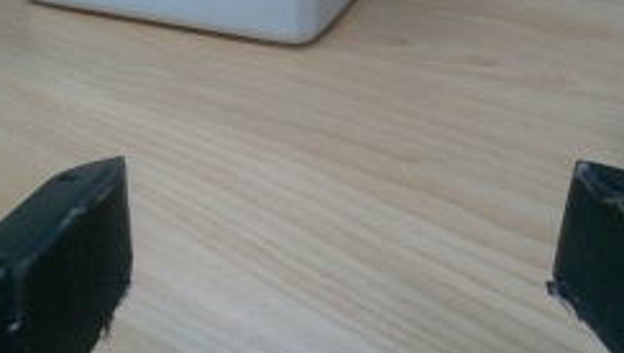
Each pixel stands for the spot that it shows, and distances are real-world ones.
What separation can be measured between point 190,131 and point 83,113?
0.056 m

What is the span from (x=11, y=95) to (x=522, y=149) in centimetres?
24.1

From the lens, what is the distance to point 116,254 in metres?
0.089

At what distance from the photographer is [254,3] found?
28.8 cm

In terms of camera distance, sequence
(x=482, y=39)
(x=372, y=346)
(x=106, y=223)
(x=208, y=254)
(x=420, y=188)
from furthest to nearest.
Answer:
(x=482, y=39) > (x=420, y=188) > (x=208, y=254) > (x=372, y=346) > (x=106, y=223)

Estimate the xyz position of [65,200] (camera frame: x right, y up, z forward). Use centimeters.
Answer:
(-3.6, -0.3, 7.8)

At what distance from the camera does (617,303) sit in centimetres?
8.3

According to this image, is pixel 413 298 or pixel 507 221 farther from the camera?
pixel 507 221

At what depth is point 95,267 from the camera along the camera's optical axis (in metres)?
0.082

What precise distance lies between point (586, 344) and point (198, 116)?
6.95 inches

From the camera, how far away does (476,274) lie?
0.182 meters

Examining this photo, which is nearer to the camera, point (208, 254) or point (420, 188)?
point (208, 254)

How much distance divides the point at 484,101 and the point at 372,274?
0.119m

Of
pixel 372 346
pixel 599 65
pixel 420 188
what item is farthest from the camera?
pixel 599 65

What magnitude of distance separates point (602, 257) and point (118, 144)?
200mm

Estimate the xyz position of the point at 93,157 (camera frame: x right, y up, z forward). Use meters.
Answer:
(-0.093, 0.008, 0.231)

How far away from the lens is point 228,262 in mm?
186

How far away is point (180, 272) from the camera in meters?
0.183

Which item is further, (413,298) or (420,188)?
(420,188)

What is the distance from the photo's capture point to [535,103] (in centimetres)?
25.7

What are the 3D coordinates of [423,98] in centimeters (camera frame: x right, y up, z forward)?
(5.2, 3.7, 26.2)

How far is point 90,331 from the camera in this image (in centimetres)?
8.1

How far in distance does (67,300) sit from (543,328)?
14.0 centimetres
